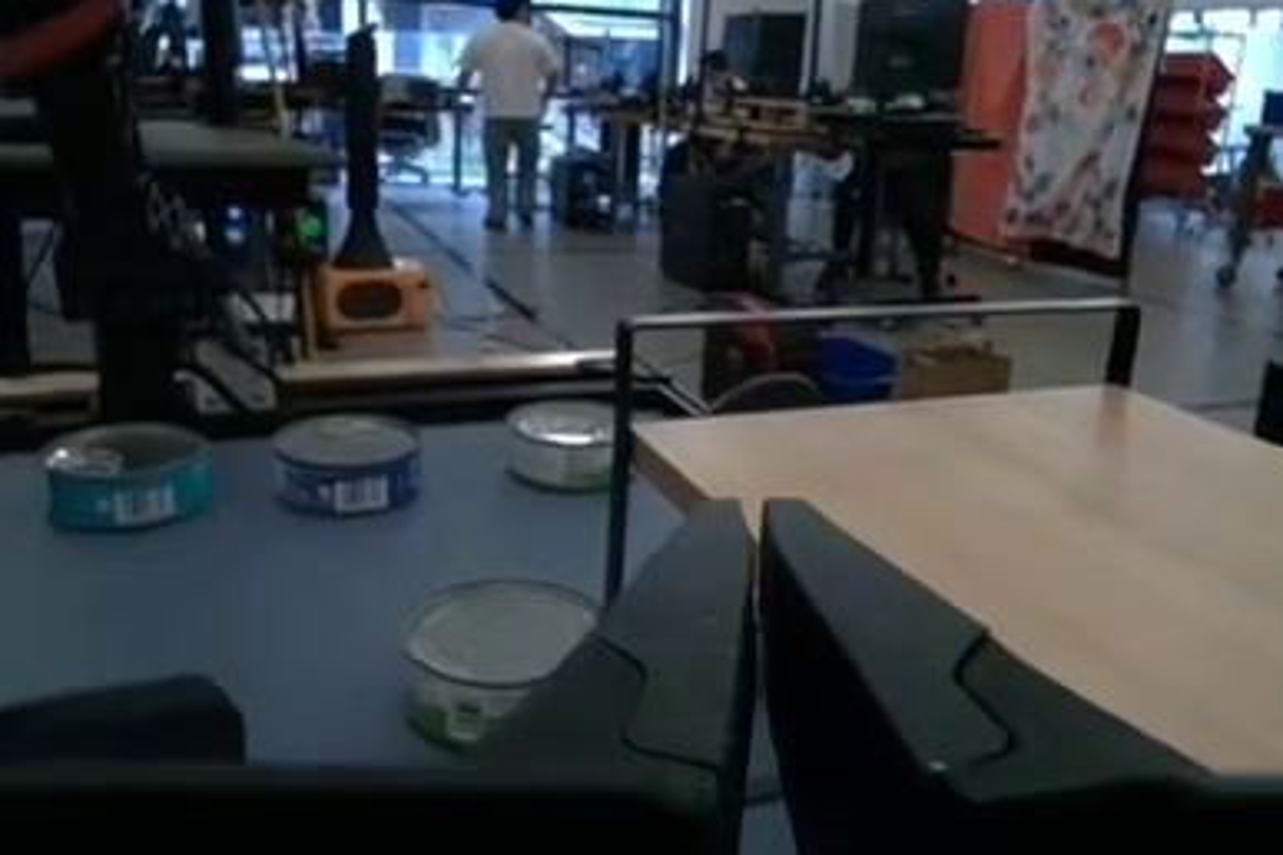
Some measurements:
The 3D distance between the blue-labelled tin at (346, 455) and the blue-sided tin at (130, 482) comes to 11.2 cm.
